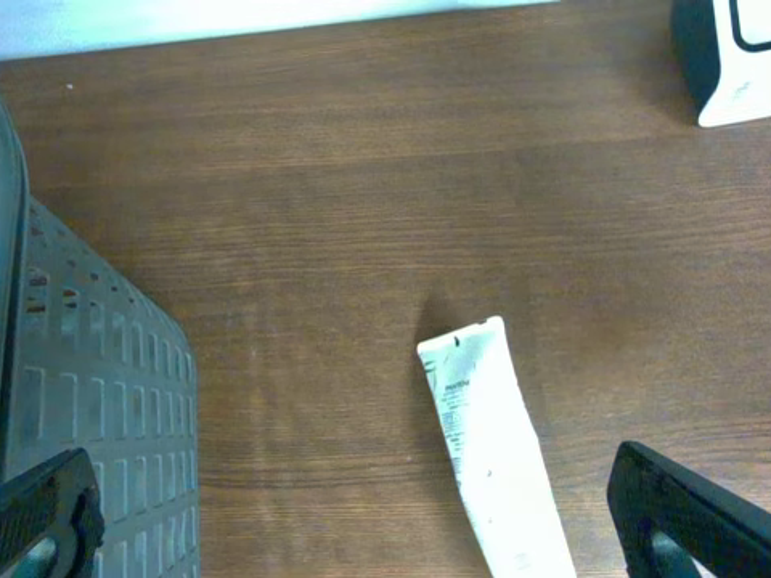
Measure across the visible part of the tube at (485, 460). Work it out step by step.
Actual size ~ 6.3 cm
Edge pixels: (453, 470), (540, 445)
Size in pixels = sqrt((540 - 453)**2 + (470 - 445)**2) = 91 px
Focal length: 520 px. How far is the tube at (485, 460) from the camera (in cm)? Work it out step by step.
Depth = focal length * actual size / size in pixels = 520 * 6.3 / 91 = 36.0 cm
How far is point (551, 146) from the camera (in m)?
0.447
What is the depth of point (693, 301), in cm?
40.2
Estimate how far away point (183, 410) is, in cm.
38.3
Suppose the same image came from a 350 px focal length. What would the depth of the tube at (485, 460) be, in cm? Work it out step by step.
Depth = focal length * actual size / size in pixels = 350 * 6.3 / 91 = 24.2 cm
